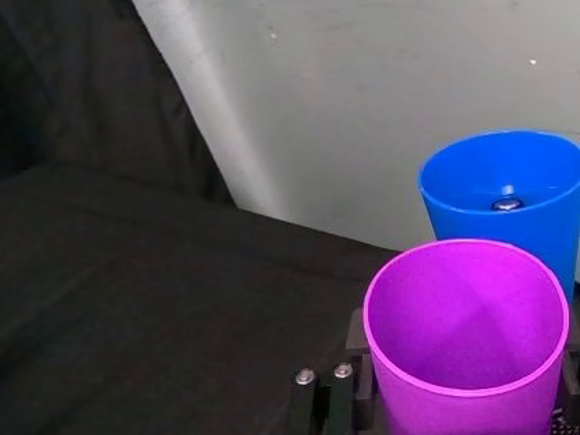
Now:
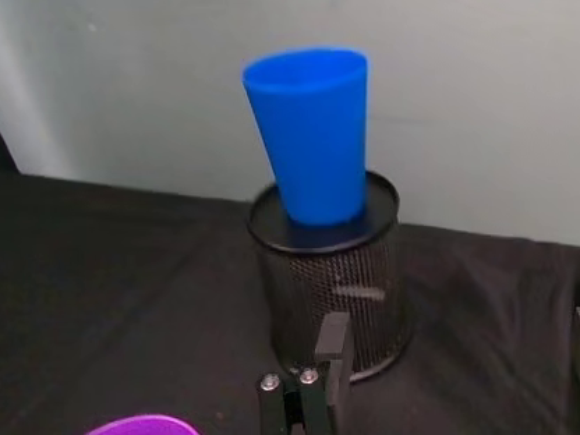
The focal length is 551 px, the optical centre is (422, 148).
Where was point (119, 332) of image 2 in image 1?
[282, 424]
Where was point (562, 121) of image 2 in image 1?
out of view
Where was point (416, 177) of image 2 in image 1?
out of view
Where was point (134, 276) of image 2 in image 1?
[300, 348]
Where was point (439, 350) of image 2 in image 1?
out of view
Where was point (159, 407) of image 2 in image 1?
out of view
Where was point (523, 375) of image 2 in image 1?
out of view
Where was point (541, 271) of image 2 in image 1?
out of view
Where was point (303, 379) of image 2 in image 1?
on the gripper
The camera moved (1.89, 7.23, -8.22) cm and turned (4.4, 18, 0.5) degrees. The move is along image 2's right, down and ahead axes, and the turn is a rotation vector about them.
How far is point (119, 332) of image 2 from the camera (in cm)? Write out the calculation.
Match in image 1: (282, 424)
Lens distortion: small
Without the rotation = (282, 424) rotated by (-4.4, -18, -0.5) degrees = (65, 529)
Disparity in y = 529 - 332 = 197 px
Pixels from centre = 529 - 148 = 381 px
Depth = (focal length · move down - pixels from centre · move ahead) / disparity = (551 · 7.23 - 381 · (-8.22)) / 197 = (3983.73 - (-3131.82)) / 197 = 7115.55 / 197 = 36.1 cm
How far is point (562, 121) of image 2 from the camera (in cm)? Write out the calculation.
Match in image 1: out of view, so can't triangulate
Depth by eye ≈ 70.2 cm
